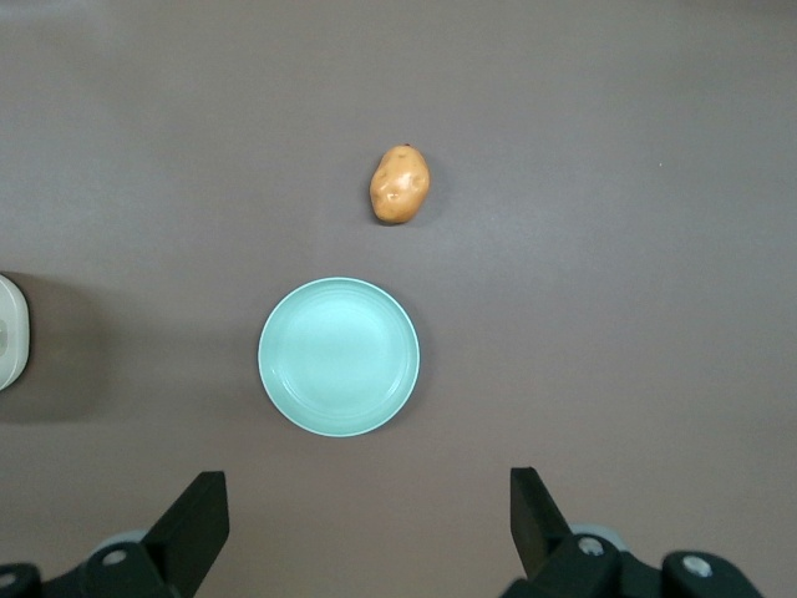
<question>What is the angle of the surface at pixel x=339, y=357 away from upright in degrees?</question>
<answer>90 deg</answer>
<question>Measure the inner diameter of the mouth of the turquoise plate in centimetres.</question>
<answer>18.3 cm</answer>
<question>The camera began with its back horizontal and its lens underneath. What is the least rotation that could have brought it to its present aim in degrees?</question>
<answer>3 deg</answer>
